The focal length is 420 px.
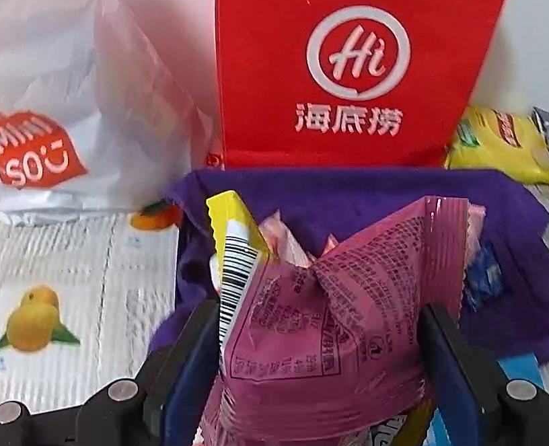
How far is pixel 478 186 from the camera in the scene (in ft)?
1.299

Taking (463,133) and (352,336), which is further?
(463,133)

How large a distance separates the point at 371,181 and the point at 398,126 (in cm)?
6.3

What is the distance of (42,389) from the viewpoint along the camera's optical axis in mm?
271

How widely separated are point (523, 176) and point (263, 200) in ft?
1.000

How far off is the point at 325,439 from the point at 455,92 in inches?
12.75

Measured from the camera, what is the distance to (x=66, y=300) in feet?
1.060

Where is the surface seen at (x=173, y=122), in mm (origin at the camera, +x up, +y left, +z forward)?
(89, 92, 357)

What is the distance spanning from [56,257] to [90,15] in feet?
0.719

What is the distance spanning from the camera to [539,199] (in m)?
0.421

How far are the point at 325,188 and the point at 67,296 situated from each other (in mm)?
260

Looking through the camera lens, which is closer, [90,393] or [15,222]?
[90,393]

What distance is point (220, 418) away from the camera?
0.308ft

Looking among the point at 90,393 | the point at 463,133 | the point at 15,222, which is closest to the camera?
the point at 90,393

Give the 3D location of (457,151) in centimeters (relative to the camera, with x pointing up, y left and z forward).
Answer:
(7.7, -19.6, 40.8)

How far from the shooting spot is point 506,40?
1.334ft

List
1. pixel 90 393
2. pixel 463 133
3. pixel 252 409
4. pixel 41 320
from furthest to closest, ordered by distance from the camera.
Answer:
pixel 463 133 > pixel 41 320 > pixel 90 393 > pixel 252 409

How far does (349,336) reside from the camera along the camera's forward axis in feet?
0.318

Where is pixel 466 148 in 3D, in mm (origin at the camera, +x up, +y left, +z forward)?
(80, -207, 408)

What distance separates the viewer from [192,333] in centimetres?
9.3

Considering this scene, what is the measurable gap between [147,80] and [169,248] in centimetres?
14.7

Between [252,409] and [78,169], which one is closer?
[252,409]

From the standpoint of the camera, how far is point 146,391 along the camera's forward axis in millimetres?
76
